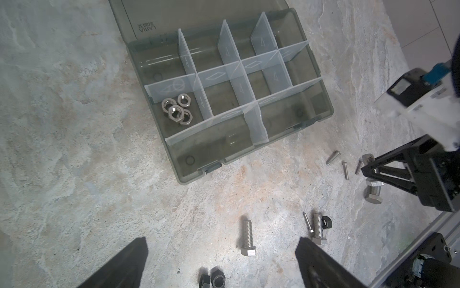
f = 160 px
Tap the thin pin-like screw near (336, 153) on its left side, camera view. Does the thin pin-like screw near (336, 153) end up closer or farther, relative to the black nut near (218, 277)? farther
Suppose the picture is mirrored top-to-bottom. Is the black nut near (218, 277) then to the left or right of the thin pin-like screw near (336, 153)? left
